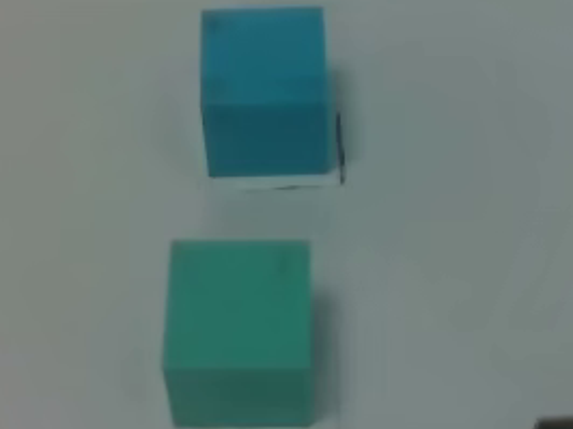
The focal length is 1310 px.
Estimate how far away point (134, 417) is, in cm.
38.5
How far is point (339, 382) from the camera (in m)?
0.394
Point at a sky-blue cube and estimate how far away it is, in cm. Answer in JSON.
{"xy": [266, 89], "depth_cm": 40.9}
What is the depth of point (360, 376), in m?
0.396
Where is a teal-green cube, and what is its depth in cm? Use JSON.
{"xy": [240, 333], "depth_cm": 36.0}
